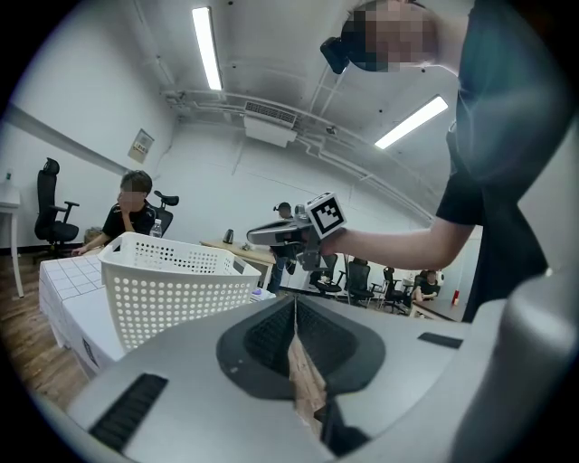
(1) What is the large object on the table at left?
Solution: It is a white plastic basket with holes in its sides.
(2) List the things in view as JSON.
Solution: ["white basket", "hand-held gripper", "black-and-white square marker", "tan cloth-like item", "tables", "office chairs", "bottle", "people", "ceiling lights", "air conditioner"]
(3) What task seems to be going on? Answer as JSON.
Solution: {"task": "using hand-held grippers to handle a tan, cloth-like item near a white basket"}
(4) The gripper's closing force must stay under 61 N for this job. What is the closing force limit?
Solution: The closing force limit is 61 N.
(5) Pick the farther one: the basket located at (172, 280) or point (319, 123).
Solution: point (319, 123)
